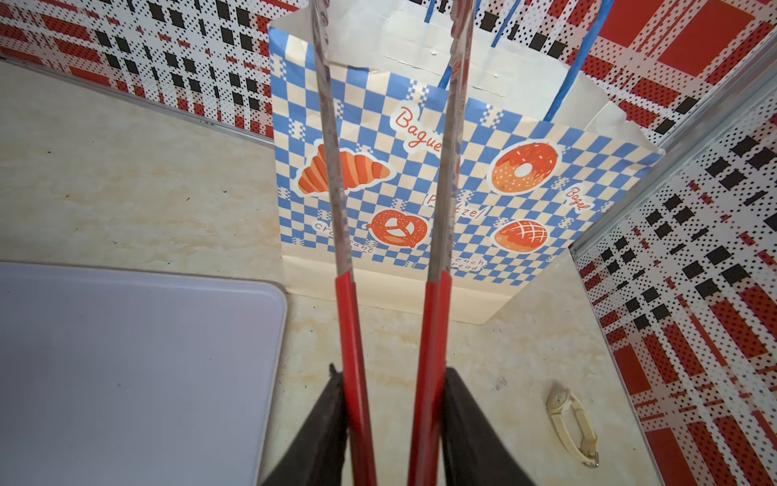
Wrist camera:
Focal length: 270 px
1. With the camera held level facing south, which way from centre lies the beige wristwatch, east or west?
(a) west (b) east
a
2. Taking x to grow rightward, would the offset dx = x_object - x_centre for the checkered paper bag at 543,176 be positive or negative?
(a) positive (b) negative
a
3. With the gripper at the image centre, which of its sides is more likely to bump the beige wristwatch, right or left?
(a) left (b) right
b
